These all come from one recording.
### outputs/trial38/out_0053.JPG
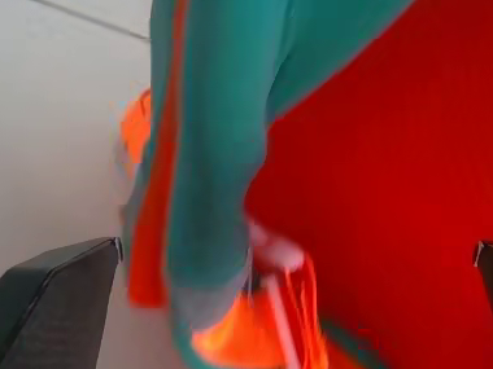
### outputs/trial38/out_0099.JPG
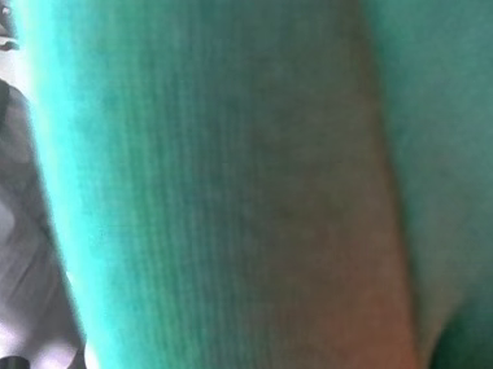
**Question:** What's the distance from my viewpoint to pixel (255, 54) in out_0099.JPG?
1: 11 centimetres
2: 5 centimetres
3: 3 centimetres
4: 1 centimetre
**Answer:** 2

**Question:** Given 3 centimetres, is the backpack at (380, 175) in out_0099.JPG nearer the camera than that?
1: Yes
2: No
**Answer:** 2

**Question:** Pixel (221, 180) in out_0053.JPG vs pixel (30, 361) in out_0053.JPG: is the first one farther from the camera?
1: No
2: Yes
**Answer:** 2

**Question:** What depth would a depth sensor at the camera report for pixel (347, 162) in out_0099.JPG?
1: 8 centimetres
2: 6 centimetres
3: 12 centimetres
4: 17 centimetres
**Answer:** 2

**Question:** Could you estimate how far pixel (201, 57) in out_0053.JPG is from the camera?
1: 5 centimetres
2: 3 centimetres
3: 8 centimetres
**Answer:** 3

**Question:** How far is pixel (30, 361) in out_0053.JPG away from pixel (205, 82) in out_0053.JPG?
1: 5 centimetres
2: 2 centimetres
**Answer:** 1

